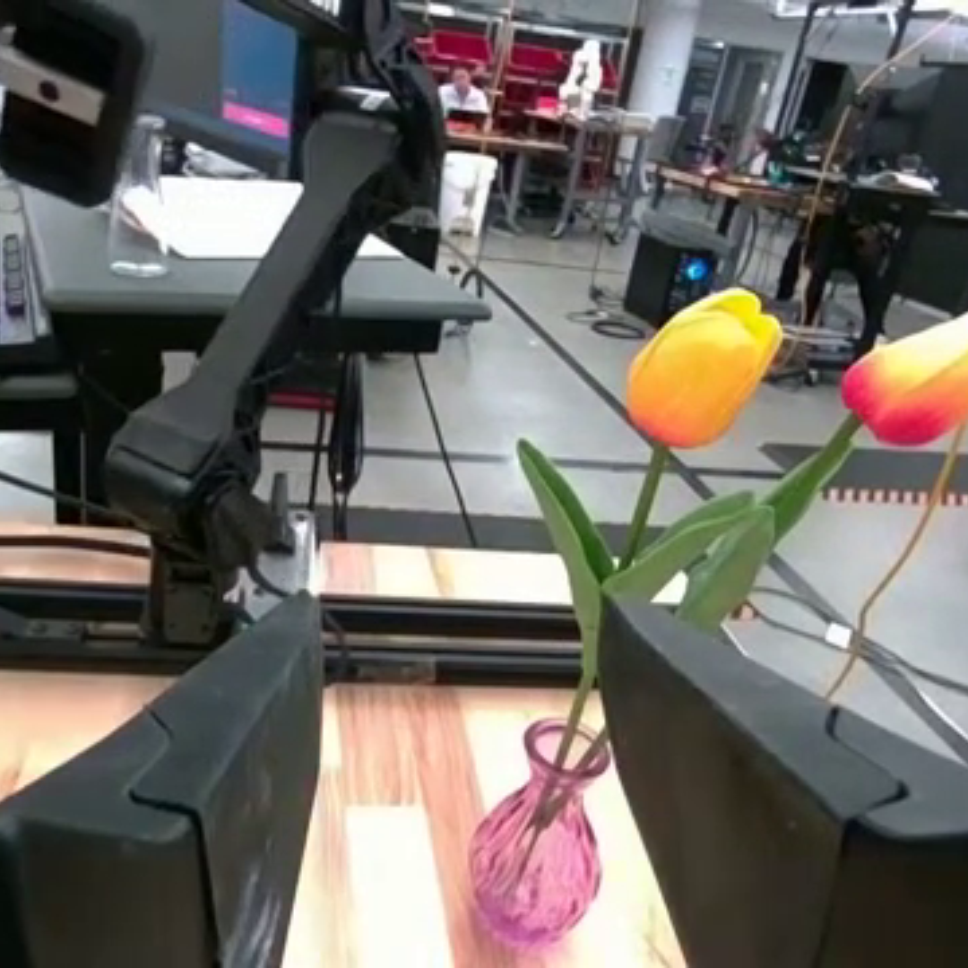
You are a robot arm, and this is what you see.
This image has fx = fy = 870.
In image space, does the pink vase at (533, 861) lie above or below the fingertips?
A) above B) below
B) below

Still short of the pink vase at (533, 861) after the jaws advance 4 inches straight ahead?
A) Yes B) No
A) Yes

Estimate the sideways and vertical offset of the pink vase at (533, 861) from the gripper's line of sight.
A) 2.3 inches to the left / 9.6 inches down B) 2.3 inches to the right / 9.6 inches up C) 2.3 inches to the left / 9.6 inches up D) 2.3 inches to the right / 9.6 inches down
D) 2.3 inches to the right / 9.6 inches down

